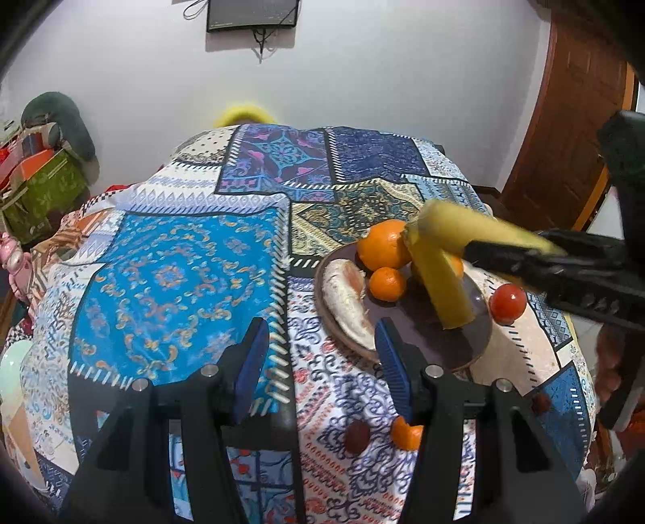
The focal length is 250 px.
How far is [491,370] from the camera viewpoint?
0.196 meters

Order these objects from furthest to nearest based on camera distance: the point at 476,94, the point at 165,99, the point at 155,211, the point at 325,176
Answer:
1. the point at 476,94
2. the point at 165,99
3. the point at 325,176
4. the point at 155,211

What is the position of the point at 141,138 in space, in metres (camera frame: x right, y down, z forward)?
(-0.932, -0.622, 0.899)

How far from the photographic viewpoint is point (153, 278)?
20.9 centimetres

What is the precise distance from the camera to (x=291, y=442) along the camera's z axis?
0.141 m

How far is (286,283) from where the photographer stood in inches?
9.72

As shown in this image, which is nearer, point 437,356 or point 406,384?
point 406,384

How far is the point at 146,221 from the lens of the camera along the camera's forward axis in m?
0.289

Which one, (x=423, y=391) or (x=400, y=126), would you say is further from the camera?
(x=400, y=126)

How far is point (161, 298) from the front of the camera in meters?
0.199

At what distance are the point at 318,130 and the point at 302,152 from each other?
142 mm

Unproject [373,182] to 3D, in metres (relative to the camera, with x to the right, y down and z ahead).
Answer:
(0.087, -0.133, 0.411)

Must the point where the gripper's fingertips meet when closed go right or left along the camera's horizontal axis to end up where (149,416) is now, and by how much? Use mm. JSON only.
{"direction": "left", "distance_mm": 49}

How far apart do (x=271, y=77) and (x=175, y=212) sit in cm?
99.5

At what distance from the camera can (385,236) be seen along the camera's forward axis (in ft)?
0.804

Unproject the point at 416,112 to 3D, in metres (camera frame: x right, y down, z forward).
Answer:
(0.548, -0.871, 1.212)

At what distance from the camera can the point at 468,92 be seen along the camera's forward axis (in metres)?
1.130

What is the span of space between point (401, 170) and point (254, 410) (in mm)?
471

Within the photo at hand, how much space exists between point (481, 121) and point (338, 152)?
1.571 metres

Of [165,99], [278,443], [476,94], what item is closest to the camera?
[278,443]

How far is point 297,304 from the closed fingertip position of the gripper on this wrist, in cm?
10.7

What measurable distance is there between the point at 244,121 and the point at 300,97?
30.0 centimetres

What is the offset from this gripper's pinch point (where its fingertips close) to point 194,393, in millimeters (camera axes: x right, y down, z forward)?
(-39, 6, -71)

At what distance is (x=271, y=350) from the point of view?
0.608 feet

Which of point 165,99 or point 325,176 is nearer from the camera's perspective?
point 325,176

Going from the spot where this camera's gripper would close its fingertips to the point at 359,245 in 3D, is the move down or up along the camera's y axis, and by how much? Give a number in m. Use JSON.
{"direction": "up", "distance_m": 0.050}

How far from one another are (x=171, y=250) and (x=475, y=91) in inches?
72.50
